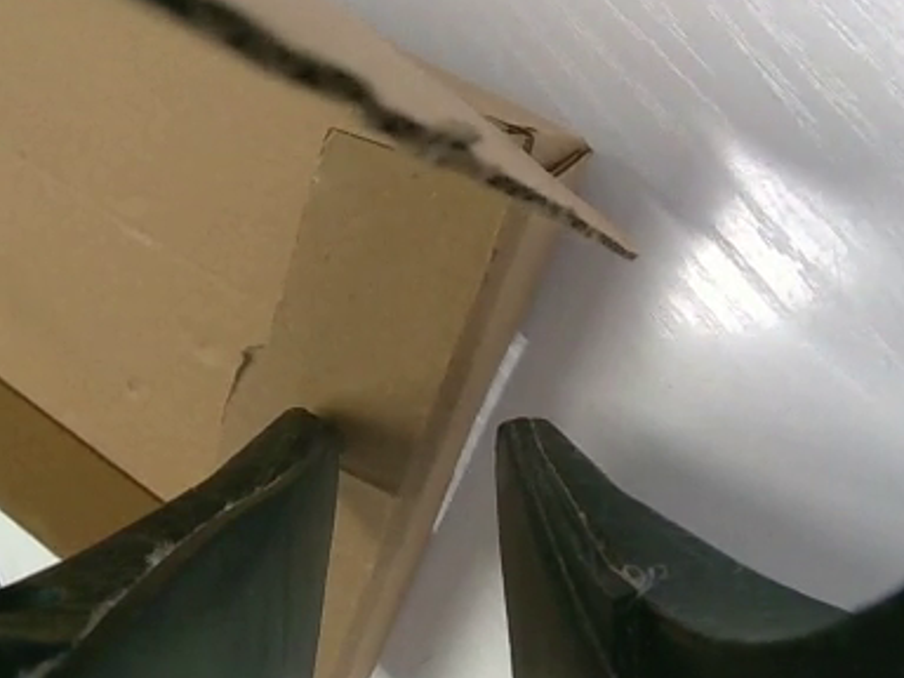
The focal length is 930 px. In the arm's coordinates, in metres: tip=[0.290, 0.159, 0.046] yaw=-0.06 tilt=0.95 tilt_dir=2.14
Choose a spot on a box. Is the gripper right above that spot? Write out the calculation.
Box: pixel (85, 234)
Where the gripper would land: (411, 430)
Offset right in the image ≈ -0.103 m
Offset up in the image ≈ 0.027 m
Image right, in the arm's axes = (cos(yaw), sin(yaw)) = (cos(-0.06), sin(-0.06)) = (0.998, -0.060)
Image up, in the arm's axes = (-sin(yaw), cos(yaw)) = (0.060, 0.998)
Move = offset right * image right + offset up * image up = -0.103 * (0.998, -0.060) + 0.027 * (0.060, 0.998) = (-0.101, 0.033) m
Target = tip + move = (0.290, 0.159) + (-0.101, 0.033) = (0.189, 0.192) m
Distance to move = sqrt((-0.101)^2 + 0.033^2) = 0.106 m
Lined up (within 0.02 m)? 0.106 >= 0.02, so no
